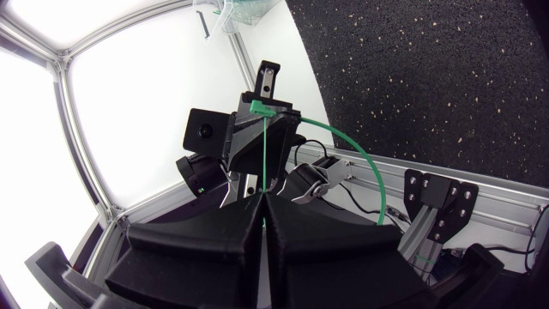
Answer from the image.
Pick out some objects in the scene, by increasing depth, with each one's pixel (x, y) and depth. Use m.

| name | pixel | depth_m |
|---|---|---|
| clear plastic bag | [232, 20] | 0.462 |
| aluminum profile frame | [171, 198] | 0.666 |

